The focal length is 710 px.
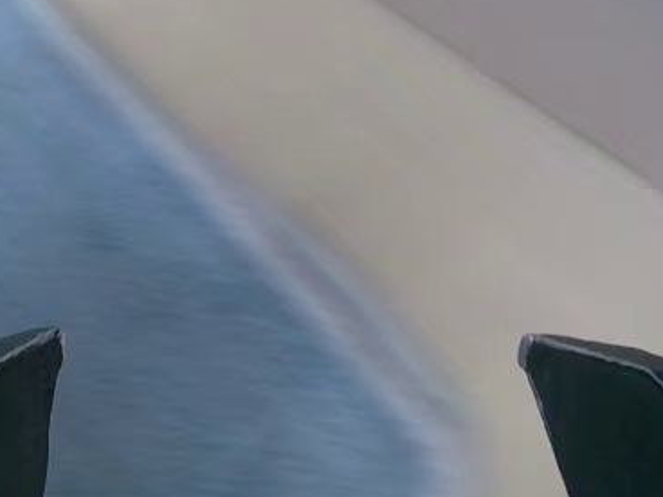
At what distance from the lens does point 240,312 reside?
192 millimetres

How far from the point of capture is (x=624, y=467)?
83mm

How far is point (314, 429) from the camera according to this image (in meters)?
0.18

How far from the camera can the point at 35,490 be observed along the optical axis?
0.08 m

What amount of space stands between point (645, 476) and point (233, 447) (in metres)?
0.11

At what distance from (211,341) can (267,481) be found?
0.04m

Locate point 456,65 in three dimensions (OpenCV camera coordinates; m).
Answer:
(0.046, -0.068, 0.277)

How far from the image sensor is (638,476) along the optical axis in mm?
80

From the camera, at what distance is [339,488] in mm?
174

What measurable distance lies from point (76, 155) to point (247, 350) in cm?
7.9

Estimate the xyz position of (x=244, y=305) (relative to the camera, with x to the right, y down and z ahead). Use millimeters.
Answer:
(-24, 16, 193)

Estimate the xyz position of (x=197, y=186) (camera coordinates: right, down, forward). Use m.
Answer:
(-0.040, -0.019, 0.212)

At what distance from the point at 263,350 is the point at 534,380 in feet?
0.32

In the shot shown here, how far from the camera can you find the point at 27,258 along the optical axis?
18.5 cm

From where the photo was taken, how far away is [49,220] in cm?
19.2

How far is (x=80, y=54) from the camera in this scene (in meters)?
0.23

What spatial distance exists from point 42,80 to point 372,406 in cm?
14.4
